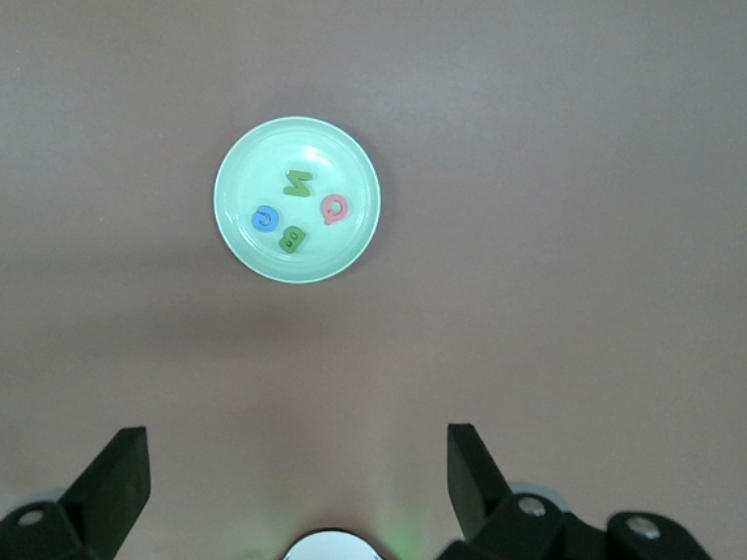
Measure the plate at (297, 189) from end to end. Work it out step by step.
Physical span ~ 19.8 cm
Edges: (238, 258), (355, 141)
Span in the image = sqrt((355 - 238)**2 + (258 - 141)**2) = 165 px
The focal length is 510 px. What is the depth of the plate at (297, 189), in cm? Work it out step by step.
Distance from the camera = focal length * physical span / span in the image = 510 * 19.8 / 165 = 61.2 cm
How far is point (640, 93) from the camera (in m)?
0.597
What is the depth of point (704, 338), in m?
0.648
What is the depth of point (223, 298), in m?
0.651
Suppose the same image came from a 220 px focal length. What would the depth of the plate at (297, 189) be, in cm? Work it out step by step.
Distance from the camera = focal length * physical span / span in the image = 220 * 19.8 / 165 = 26.4 cm
